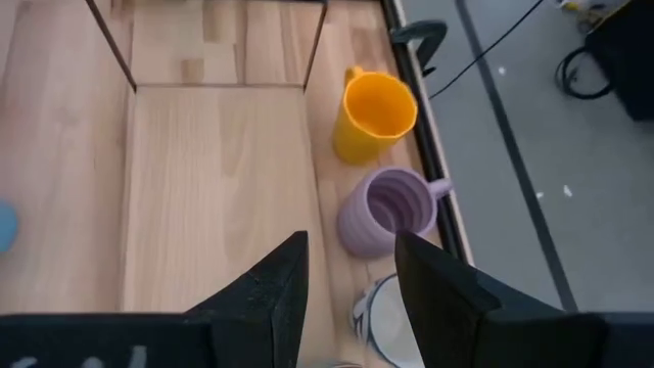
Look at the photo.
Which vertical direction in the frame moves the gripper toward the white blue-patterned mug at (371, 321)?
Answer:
down
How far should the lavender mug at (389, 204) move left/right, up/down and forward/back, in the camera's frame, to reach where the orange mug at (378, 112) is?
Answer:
left: 7 millimeters, up: 116 millimeters and forward: 39 millimeters
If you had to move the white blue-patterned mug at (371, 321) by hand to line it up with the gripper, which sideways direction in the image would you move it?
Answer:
left
